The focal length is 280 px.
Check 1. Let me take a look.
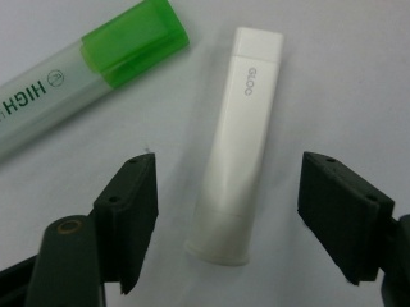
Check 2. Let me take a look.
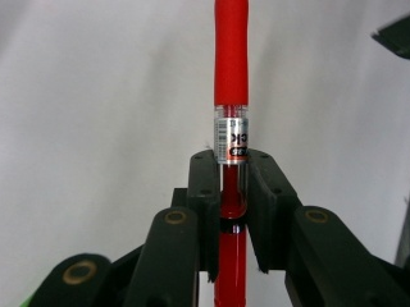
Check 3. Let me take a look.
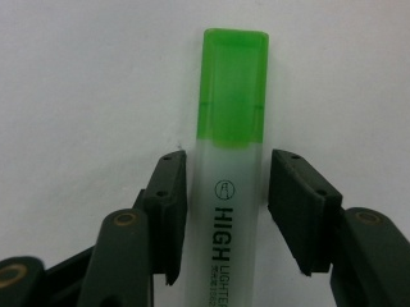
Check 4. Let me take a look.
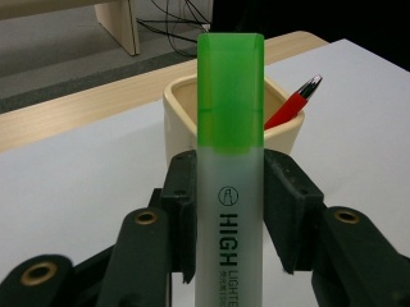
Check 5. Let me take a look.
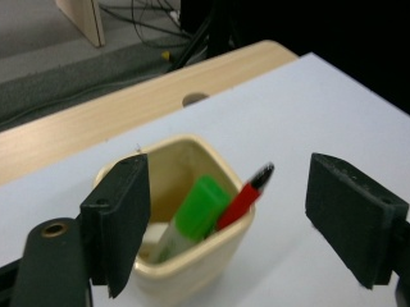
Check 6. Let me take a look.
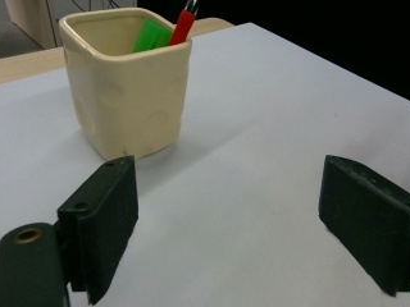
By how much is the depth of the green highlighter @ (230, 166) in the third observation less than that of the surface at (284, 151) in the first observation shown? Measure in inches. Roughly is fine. 1 inch.
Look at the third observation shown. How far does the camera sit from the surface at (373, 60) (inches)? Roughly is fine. Roughly 4 inches.
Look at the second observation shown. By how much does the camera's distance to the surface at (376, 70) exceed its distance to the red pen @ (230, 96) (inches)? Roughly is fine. Roughly 4 inches.
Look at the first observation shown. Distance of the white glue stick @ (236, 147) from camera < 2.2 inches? No.
